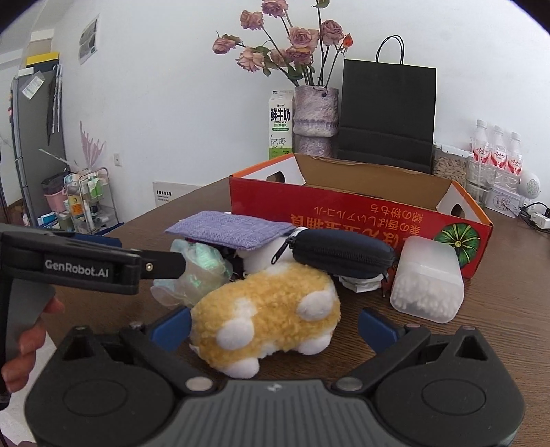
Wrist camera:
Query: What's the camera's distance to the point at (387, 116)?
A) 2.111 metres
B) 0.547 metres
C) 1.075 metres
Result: B) 0.547 metres
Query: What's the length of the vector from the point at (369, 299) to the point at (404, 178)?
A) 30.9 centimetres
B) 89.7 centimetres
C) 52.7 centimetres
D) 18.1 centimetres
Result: A) 30.9 centimetres
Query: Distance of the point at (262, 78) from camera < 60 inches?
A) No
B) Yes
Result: B) Yes
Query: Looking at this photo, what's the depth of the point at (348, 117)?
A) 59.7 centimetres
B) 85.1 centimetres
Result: A) 59.7 centimetres
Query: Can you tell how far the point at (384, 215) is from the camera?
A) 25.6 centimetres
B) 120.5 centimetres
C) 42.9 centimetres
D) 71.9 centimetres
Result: A) 25.6 centimetres
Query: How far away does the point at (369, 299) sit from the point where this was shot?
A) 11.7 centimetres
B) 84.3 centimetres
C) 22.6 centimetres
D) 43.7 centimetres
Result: C) 22.6 centimetres
